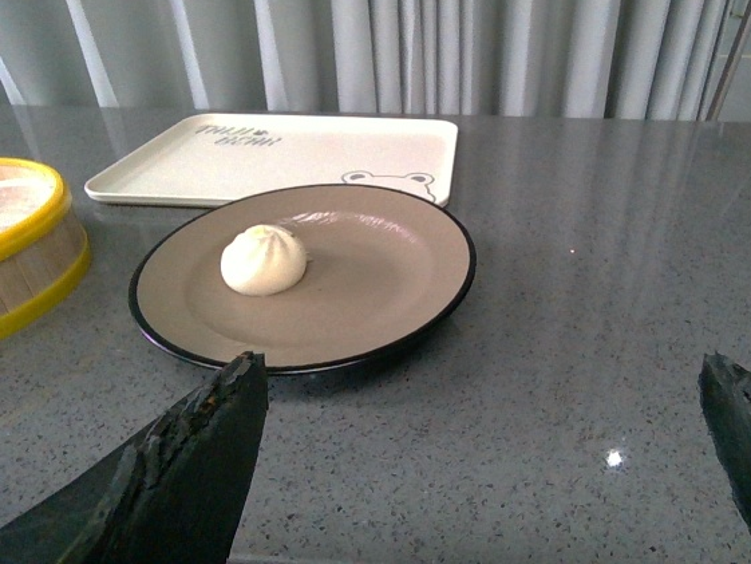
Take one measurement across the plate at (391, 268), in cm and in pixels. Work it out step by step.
Actual size ≈ 21.4 cm
Edges: (130, 301), (474, 258)
Size in pixels = √((474 − 130)² + (301 − 258)²) = 347 px
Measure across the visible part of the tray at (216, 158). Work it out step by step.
Actual size ≈ 37.6 cm
Edges: (121, 160), (453, 160)
Size in pixels = 453 − 121 = 332 px
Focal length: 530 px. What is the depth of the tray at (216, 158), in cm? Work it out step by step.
Distance from the camera = focal length × actual size / size in pixels = 530 × 37.6 / 332 = 60.0 cm
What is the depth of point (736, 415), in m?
0.089
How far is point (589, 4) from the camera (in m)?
0.717
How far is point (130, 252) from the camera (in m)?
0.454
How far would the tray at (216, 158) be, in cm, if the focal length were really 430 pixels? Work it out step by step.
Distance from the camera = focal length × actual size / size in pixels = 430 × 37.6 / 332 = 48.7 cm
